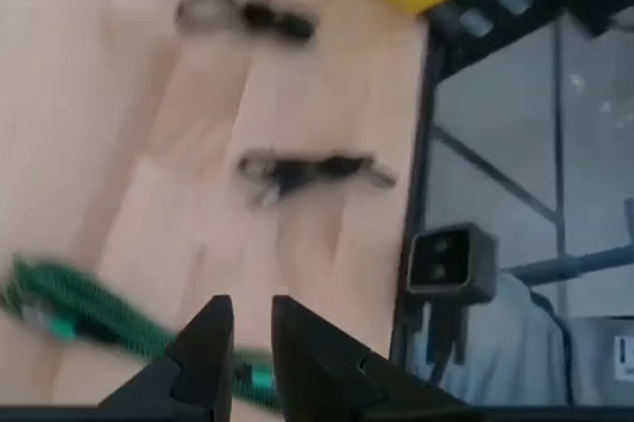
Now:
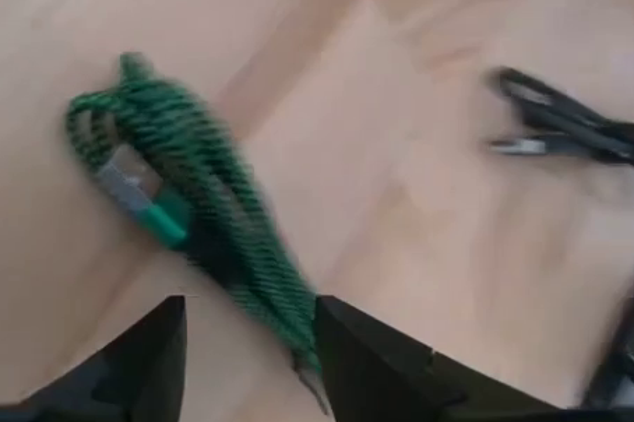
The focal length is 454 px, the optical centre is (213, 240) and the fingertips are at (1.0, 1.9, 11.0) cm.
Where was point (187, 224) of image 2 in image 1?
[77, 327]
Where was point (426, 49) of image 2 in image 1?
[190, 168]
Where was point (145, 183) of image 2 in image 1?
[46, 310]
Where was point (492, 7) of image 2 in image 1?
[225, 124]
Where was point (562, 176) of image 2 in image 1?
[317, 196]
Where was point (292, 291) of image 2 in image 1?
[151, 338]
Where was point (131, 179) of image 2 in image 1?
[40, 312]
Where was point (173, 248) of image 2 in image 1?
[75, 341]
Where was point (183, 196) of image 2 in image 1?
[68, 309]
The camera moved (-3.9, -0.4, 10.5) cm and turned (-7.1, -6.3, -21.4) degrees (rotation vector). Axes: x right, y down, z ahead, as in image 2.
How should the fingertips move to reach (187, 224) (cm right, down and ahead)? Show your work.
In image 1: (77, 327)
Lens distortion: small
Corrected for the turn = (77, 327) rotated by (7.1, 6.3, 21.4) degrees = (119, 225)
Shift in x = 119 - 187 = -68 px
Pixels from centre = 119 - 213 = -94 px
Depth = (focal length * move right - pixels from centre * move ahead) / shift = (454 * (-3.9) - (-94) * 10.5) / (-68) = (-1770.6 - (-987)) / (-68) = -783.6 / (-68) = 11.5 cm
Right of the camera = (x - centre x) * depth / focal length = (187 - 213) * 11.5 / 454 = -0.7 cm
Down from the camera = (y - centre y) * depth / focal length = (224 - 240) * 11.5 / 454 = -0.4 cm
From the fingertips = (right, down, depth) - fingertips = (-0.7, -0.4, 11.5) - (1.0, 1.9, 11.0) = (-1.7, -2.3, 0.5) cm
Between the fingers? no
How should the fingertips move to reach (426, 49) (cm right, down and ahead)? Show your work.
In image 1: (190, 168)
Lens distortion: small
Corrected for the turn = (190, 168) rotated by (7.1, 6.3, 21.4) degrees = (278, 116)
Shift in x = 278 - 426 = -148 px
Pixels from centre = 278 - 213 = 65 px
Depth = (focal length * move right - pixels from centre * move ahead) / shift = (454 * (-3.9) - 65 * 10.5) / (-148) = (-1770.6 - 682.5) / (-148) = -2453.1 / (-148) = 16.6 cm
Right of the camera = (x - centre x) * depth / focal length = (426 - 213) * 16.6 / 454 = 7.8 cm
Down from the camera = (y - centre y) * depth / focal length = (49 - 240) * 16.6 / 454 = -7.0 cm
From the fingertips = (right, down, depth) - fingertips = (7.8, -7.0, 16.6) - (1.0, 1.9, 11.0) = (6.8, -8.9, 5.6) cm
Between the fingers? no
